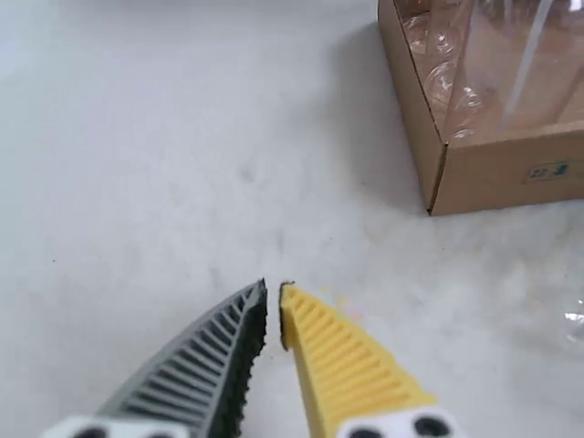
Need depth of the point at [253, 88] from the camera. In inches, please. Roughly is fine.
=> Its depth is about 10 inches.
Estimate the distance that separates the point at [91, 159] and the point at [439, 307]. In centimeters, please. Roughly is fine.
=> The distance is about 22 centimeters.
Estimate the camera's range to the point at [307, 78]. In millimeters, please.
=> Looks like 264 millimeters.
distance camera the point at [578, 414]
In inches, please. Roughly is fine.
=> Around 6 inches.
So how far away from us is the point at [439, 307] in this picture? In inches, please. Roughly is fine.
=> It's about 7 inches away.
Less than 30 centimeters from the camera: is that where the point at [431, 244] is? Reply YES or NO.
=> YES.
